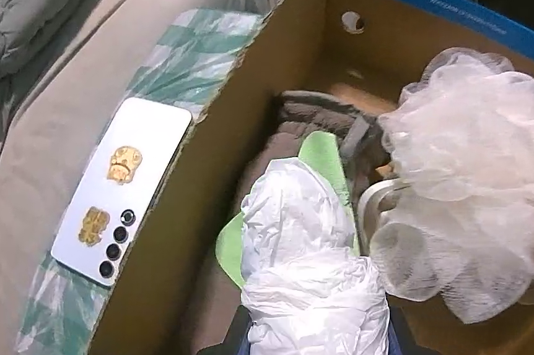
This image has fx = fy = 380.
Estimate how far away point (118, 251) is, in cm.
26.8
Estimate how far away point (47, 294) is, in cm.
25.5
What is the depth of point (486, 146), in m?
0.171
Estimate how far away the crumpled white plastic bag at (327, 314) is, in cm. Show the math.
Actual size ≈ 3.8 cm
Opposite edges: (252, 319), (389, 311)
Size in the image = √((389 - 252)² + (319 - 311)²) = 137 px
Distance from the camera = focal length · actual size / size in the image = 380 · 3.8 / 137 = 10.5 cm
